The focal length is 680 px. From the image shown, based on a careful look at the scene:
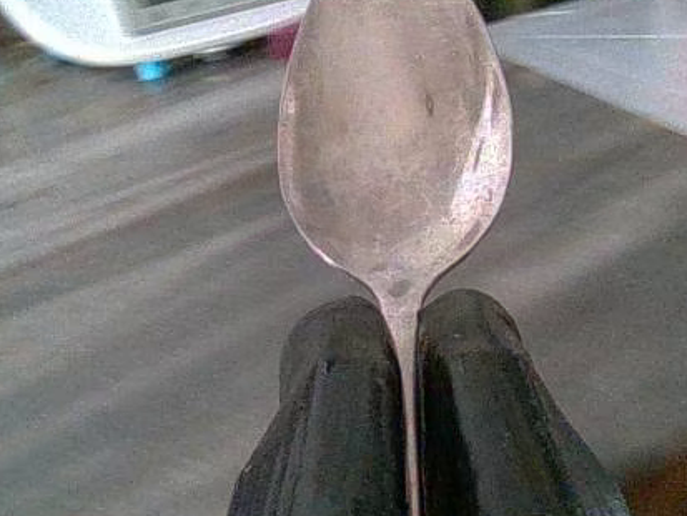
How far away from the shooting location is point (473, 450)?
0.213ft

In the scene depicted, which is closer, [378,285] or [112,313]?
[378,285]

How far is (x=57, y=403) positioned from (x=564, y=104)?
0.25 meters

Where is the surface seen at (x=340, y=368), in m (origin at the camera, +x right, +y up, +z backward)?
(0.000, -0.012, -0.075)

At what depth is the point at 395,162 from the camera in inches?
4.52

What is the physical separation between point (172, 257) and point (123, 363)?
6.1cm

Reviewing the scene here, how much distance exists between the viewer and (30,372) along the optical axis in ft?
0.71

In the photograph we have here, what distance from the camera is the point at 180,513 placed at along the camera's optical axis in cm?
16.1

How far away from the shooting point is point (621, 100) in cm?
31.5

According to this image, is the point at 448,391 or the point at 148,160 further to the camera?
the point at 148,160

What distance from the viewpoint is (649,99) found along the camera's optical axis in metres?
0.31

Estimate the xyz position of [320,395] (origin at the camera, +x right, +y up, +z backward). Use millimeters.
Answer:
(-3, -15, -71)

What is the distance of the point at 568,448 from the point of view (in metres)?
0.07

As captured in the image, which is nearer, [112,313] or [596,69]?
[112,313]

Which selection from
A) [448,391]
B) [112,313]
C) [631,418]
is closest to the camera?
[448,391]

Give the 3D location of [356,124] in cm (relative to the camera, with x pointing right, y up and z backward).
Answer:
(0.2, 2.3, -11.7)

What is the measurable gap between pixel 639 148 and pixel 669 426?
0.470 ft

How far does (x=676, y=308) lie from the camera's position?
190 mm

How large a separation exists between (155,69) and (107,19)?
0.04 meters

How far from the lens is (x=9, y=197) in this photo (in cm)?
34.2

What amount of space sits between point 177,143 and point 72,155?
6.3cm

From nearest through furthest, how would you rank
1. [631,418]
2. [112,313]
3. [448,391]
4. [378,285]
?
[448,391] → [378,285] → [631,418] → [112,313]
